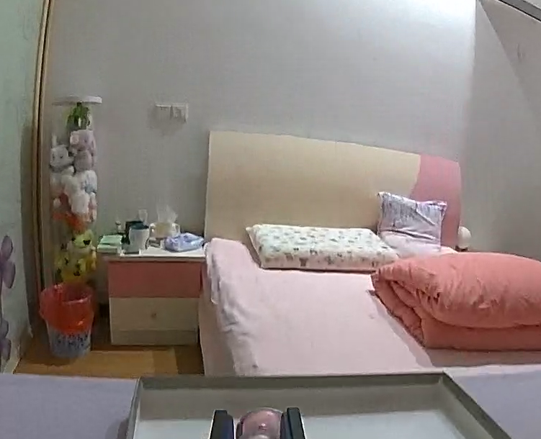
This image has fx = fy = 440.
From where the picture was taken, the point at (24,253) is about 6.2 feet away.
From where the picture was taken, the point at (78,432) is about 1.1 feet away.
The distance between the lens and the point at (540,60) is 8.5 feet.
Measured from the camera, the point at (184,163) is 7.3 feet away.
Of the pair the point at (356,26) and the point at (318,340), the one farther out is the point at (356,26).
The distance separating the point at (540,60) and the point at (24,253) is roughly 11.2 feet.
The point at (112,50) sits 6.8 feet from the camera.
